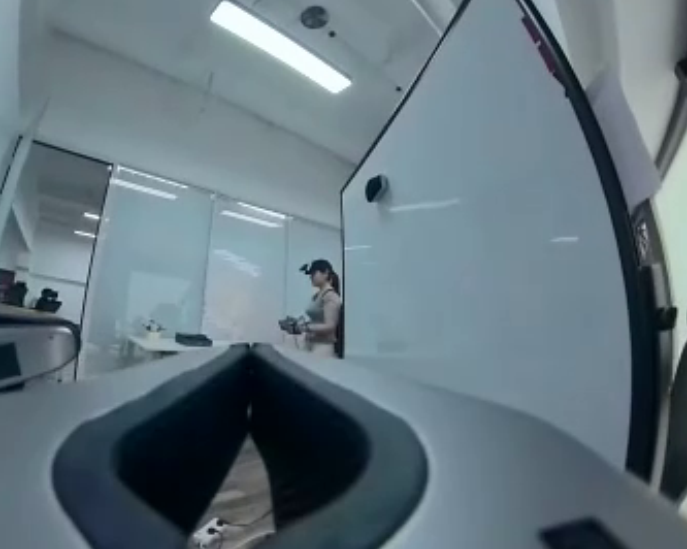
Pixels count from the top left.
dist point (357, 21) to point (106, 281) (feet)	11
point (357, 21) depth (feet)	7
viewer distance to point (335, 73) (feet)	7
depth reading for point (215, 77) (feet)	8
